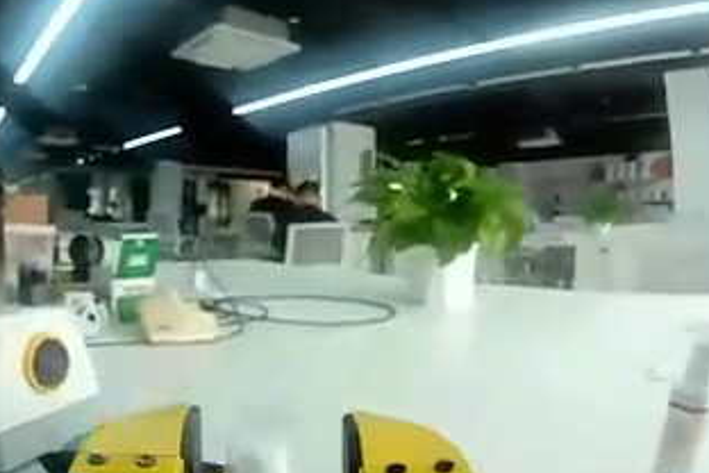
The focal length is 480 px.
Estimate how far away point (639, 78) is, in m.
4.078
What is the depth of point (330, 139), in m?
5.741
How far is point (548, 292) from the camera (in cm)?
105.3
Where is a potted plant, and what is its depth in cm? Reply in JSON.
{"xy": [441, 208], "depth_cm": 84.7}
